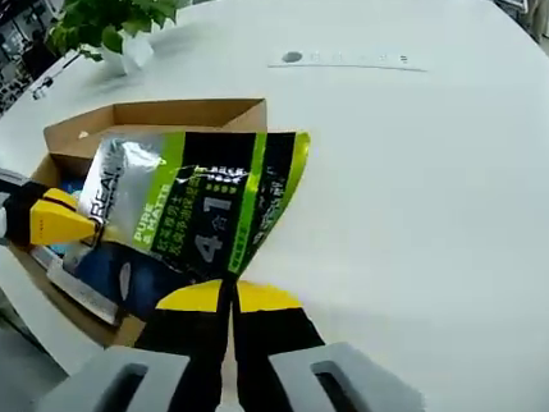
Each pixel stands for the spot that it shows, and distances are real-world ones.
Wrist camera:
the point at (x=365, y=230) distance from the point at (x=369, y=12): 0.586m
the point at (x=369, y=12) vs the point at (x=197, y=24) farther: the point at (x=197, y=24)
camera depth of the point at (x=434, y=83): 0.345m
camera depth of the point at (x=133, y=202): 0.155m
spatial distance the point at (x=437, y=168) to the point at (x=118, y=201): 0.319m
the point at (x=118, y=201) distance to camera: 0.159m
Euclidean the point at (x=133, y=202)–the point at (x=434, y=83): 0.439m
